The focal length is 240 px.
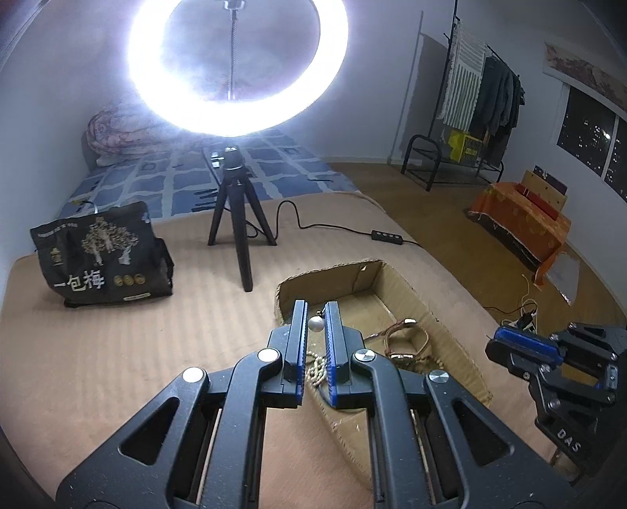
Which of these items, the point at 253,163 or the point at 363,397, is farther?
the point at 253,163

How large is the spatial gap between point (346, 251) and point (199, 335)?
11.56 inches

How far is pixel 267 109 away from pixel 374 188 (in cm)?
138.6

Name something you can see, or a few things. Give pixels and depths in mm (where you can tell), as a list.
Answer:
- black printed bag (101, 258)
- black tripod (238, 219): 320 mm
- tan mattress (118, 345): 225 mm
- cardboard box (396, 279): 321 mm
- small pearl earring (316, 323): 118 mm

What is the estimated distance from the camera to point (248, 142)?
3.251 feet

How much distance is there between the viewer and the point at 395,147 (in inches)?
77.73

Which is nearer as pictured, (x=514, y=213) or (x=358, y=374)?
(x=358, y=374)

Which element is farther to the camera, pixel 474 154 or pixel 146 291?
pixel 474 154

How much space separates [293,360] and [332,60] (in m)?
0.298

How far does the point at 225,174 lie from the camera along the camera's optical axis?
0.297 meters

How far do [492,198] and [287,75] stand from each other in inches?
62.48

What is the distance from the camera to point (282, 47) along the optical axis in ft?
0.668

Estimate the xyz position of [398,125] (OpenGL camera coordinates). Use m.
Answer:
(0.740, 1.072, -1.834)

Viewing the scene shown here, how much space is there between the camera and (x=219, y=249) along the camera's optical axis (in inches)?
16.00

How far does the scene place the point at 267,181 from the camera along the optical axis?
2.217ft

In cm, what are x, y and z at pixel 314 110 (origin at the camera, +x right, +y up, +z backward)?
(0.4, 95.5, -148.7)

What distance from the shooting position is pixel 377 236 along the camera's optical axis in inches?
19.26

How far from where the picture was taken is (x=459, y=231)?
1.281 m
